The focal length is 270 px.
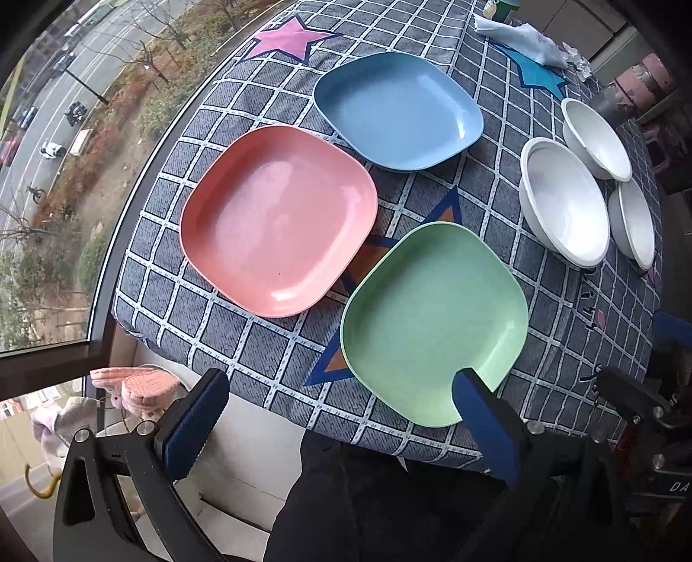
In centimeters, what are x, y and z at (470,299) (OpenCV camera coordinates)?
(10.4, 0.4, 19.4)

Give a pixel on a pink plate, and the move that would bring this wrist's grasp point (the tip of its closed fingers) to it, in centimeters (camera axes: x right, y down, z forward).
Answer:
(277, 218), offset (-4.9, -9.4, 6.8)

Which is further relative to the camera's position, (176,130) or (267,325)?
(176,130)

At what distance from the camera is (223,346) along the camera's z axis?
0.654 feet

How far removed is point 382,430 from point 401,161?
220mm

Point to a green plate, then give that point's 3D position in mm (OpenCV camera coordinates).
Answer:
(434, 320), at (73, 20, 195)

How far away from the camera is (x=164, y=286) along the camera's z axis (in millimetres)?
200

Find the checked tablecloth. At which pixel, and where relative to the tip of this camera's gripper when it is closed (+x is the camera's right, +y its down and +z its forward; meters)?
(207, 298), offset (-0.109, -0.032, 0.070)

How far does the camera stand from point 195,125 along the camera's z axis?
0.196m

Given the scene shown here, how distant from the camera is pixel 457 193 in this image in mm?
201

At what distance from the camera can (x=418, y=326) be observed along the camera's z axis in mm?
195

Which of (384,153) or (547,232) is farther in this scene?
(384,153)

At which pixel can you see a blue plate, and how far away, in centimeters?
(396, 110), 20.3 centimeters

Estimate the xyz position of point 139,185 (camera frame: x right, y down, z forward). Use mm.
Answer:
(-582, -317, 564)

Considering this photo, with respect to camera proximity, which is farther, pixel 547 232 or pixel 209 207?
pixel 209 207

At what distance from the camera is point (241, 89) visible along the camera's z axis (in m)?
0.196

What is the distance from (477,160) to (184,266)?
0.279 meters

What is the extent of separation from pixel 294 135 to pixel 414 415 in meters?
0.235

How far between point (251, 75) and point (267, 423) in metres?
0.834

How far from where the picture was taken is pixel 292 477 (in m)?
0.735

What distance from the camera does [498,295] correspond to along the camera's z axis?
18.9cm
